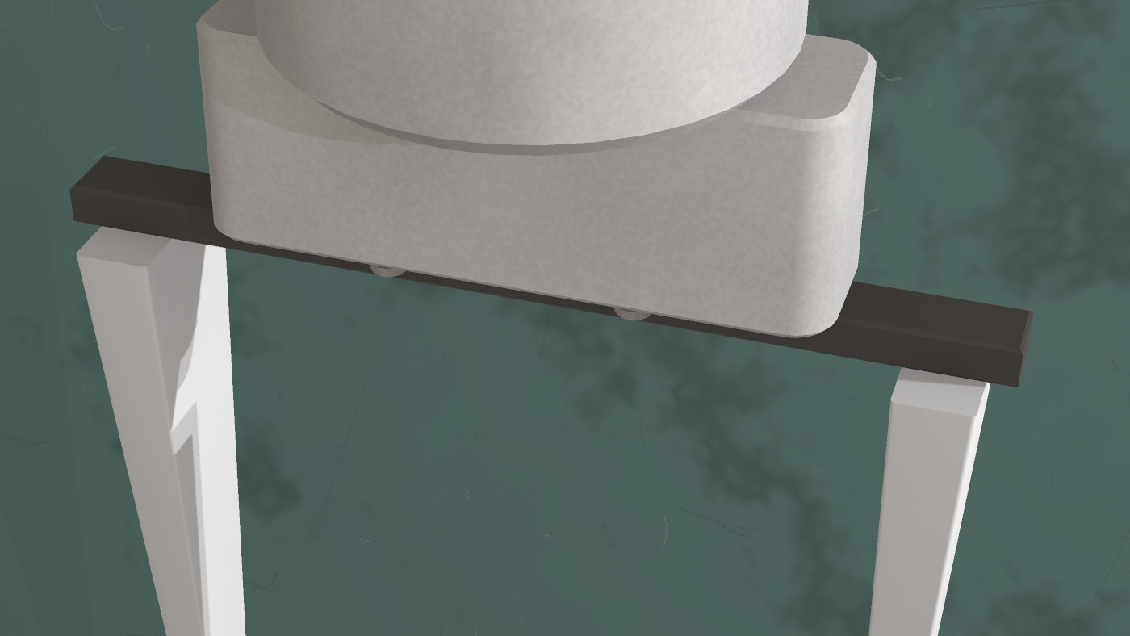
Question: What distance is the surface at (193, 244) from the camera at? A rough figure will do. Write numbers in words.
Answer: Thirty-three centimetres

Question: Am I right that the surface at (175, 361) is closer to the camera than the surface at (606, 87), or not?
Answer: No

Question: The surface at (334, 150) closer than the surface at (1099, 270)?
Answer: Yes

Question: How far does the surface at (175, 361) sit from the surface at (634, 253)? A rough figure will do. Write numbers in words.
Answer: Eight centimetres

